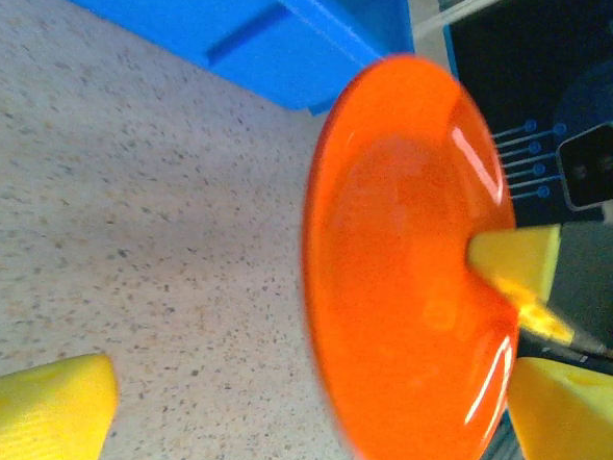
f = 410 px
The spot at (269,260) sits 273 mm from the camera.
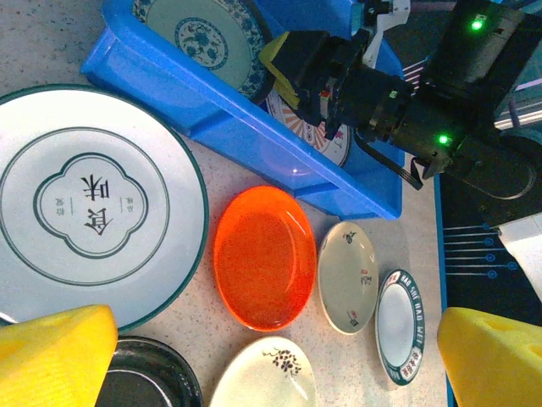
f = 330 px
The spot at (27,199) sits 215 mm from the camera.
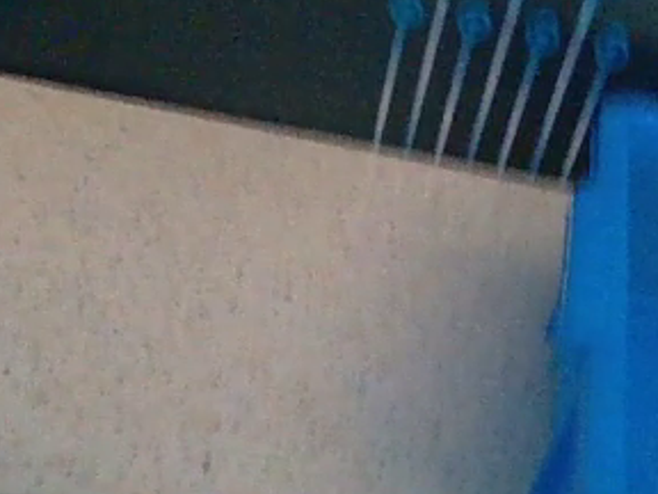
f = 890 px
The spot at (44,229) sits 423 mm from the camera.
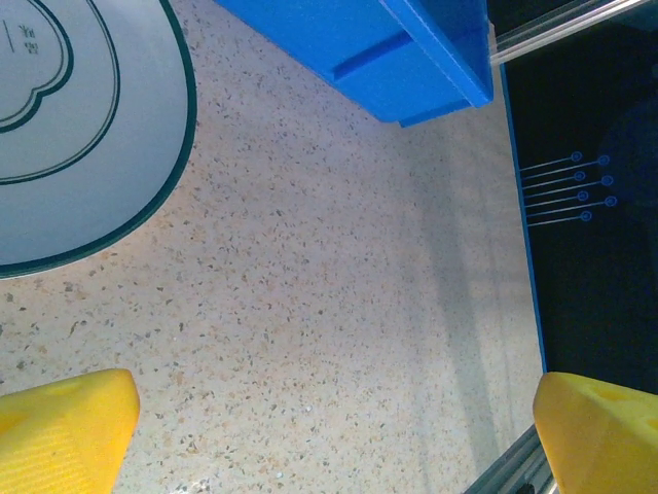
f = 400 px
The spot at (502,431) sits 494 mm from the camera.
